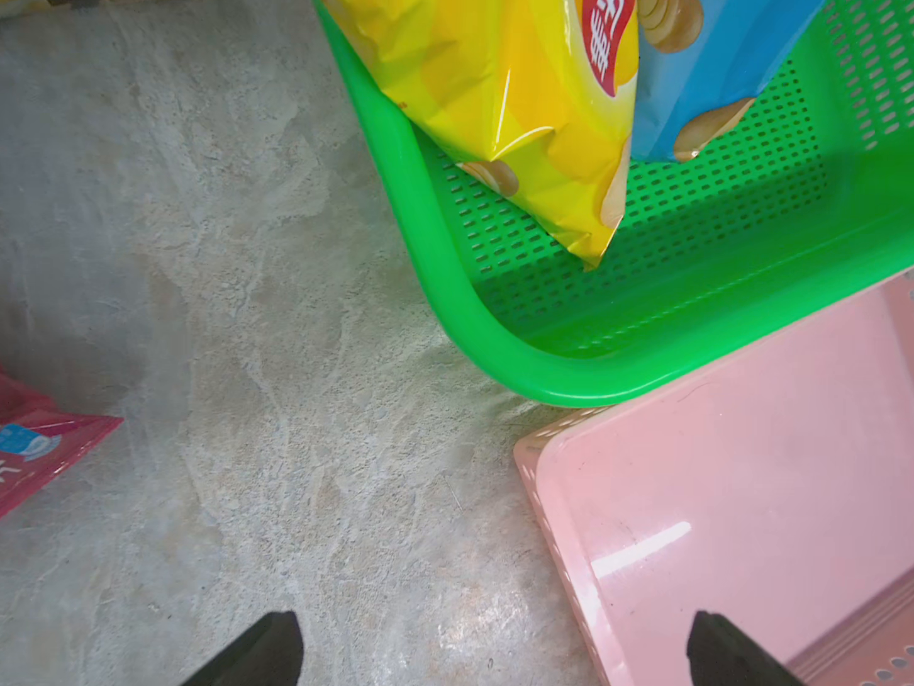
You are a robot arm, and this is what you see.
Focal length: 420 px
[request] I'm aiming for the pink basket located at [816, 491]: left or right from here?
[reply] I'm going with right.
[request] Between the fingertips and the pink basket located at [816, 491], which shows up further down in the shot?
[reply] The fingertips are further down in the shot.
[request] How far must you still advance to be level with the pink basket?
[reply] That'd be 169mm.
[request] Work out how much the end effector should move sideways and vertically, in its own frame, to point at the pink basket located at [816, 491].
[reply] The gripper should go 223mm to the right and 108mm down.
